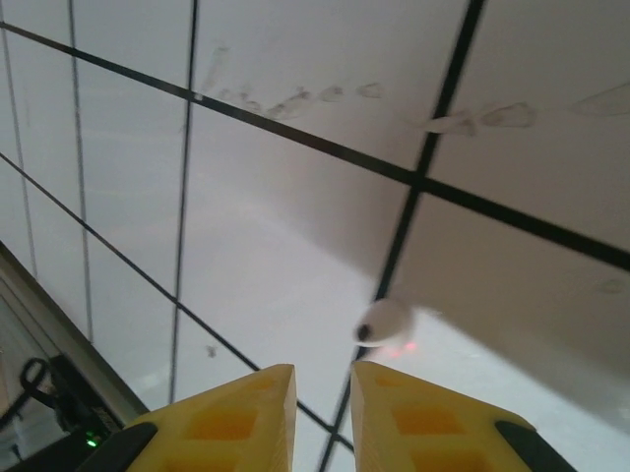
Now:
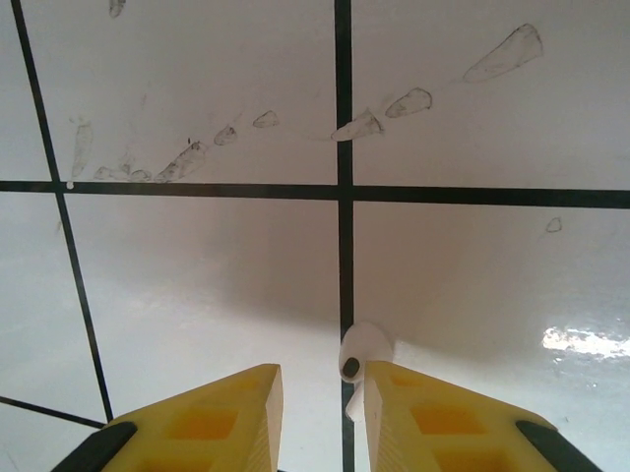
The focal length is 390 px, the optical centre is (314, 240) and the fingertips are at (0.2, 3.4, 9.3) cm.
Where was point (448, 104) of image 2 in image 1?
[548, 129]
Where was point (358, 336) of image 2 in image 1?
[382, 309]
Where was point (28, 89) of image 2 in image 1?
[189, 4]
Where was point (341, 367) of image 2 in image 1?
[357, 326]
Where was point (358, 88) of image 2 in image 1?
[464, 87]
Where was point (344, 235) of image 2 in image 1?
[405, 219]
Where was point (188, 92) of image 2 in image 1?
[311, 46]
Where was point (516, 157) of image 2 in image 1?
[594, 205]
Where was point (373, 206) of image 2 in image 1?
[441, 203]
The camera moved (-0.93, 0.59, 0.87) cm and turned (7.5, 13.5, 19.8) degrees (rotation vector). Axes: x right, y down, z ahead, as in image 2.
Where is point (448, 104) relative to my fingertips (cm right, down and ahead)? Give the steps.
In image 1: (548, 129)
Lens distortion: small
With the camera's turn undone = (548, 129) rotated by (-7.5, -13.5, -19.8) degrees = (397, 141)
Disparity in x = 397 - 448 = -51 px
Pixels from centre = 397 - 314 = 83 px
Depth = (focal length * move right - pixels from centre * move ahead) / disparity = (390 * (-0.93) - 83 * 0.87) / (-51) = (-362.7 - 72.21) / (-51) = -434.91 / (-51) = 8.5 cm
Right of the camera = (x - centre x) * depth / focal length = (448 - 314) * 8.5 / 390 = 2.9 cm
Down from the camera = (y - centre y) * depth / focal length = (104 - 240) * 8.5 / 390 = -3.0 cm
Offset = (right, down, depth) - fingertips = (2.9, -3.0, 8.5) - (0.2, 3.4, 9.3) = (2.7, -6.4, -0.8) cm
Between the fingers? no
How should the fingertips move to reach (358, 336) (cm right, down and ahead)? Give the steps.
In image 1: (382, 309)
Lens distortion: small
With the camera's turn undone = (382, 309) rotated by (-7.5, -13.5, -19.8) degrees = (320, 349)
Disparity in x = 320 - 358 = -38 px
Pixels from centre = 320 - 314 = 6 px
Depth = (focal length * move right - pixels from centre * move ahead) / disparity = (390 * (-0.93) - 6 * 0.87) / (-38) = (-362.7 - 5.22) / (-38) = -367.92 / (-38) = 9.7 cm
Right of the camera = (x - centre x) * depth / focal length = (358 - 314) * 9.7 / 390 = 1.1 cm
Down from the camera = (y - centre y) * depth / focal length = (336 - 240) * 9.7 / 390 = 2.4 cm
Offset = (right, down, depth) - fingertips = (1.1, 2.4, 9.7) - (0.2, 3.4, 9.3) = (0.9, -1.0, 0.4) cm
Between the fingers? maybe
